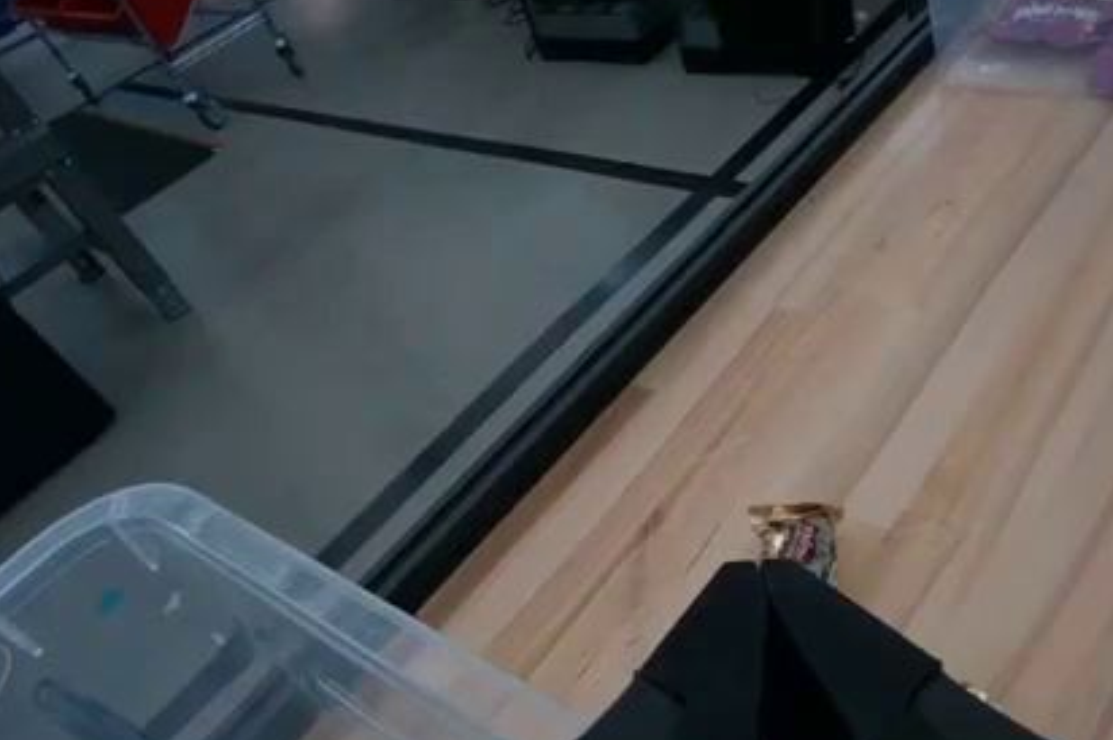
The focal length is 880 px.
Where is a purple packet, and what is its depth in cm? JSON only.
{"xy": [1052, 20], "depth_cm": 48.7}
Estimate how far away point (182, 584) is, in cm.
24.3
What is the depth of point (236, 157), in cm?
308.8
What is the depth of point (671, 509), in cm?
37.5
